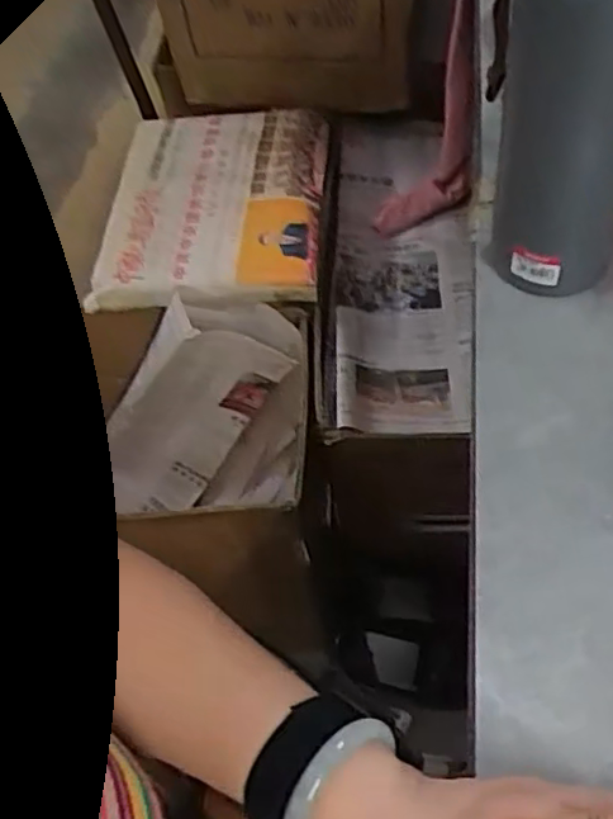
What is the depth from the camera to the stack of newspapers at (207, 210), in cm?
100.5
